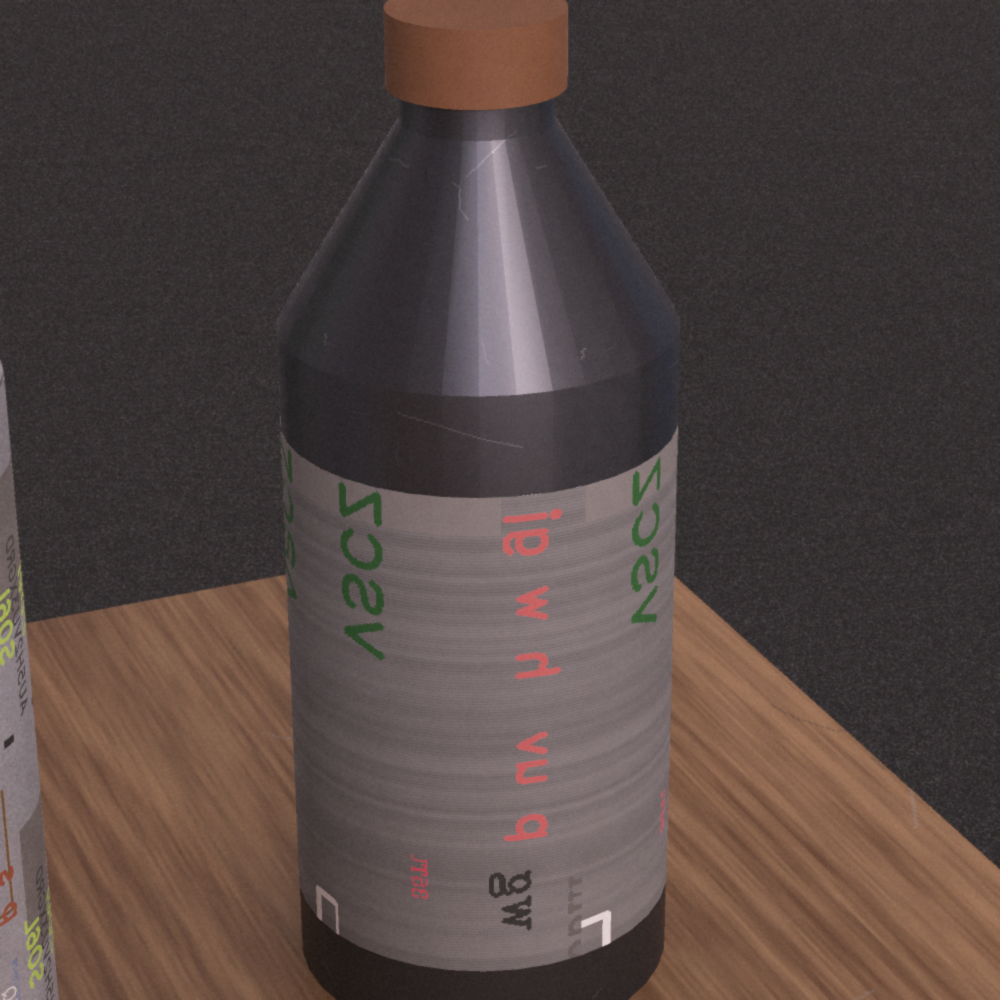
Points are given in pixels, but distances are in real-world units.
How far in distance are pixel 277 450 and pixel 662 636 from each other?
77.34 inches

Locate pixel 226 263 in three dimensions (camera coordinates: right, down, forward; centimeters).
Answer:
(-29.4, -25.4, 287.6)

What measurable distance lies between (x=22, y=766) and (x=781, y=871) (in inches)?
6.54

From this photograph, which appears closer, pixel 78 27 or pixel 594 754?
pixel 594 754

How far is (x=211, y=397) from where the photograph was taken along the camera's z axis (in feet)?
8.308

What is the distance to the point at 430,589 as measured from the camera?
1.447 ft

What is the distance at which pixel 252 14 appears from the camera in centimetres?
384.5

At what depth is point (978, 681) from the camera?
201.6 cm

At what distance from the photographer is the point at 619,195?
10.113 ft

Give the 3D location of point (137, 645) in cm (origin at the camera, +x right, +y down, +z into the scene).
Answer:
(-8.3, 3.3, 61.6)

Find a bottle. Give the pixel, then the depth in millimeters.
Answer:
[480, 543], 437 millimeters

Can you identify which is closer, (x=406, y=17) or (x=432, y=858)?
(x=406, y=17)

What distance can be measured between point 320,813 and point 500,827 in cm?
3.6

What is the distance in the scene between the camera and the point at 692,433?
2.449 metres

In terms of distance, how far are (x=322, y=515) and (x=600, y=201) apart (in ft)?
0.229

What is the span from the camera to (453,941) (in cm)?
46.9

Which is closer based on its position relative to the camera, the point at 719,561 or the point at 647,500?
the point at 647,500

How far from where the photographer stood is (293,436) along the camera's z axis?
450mm
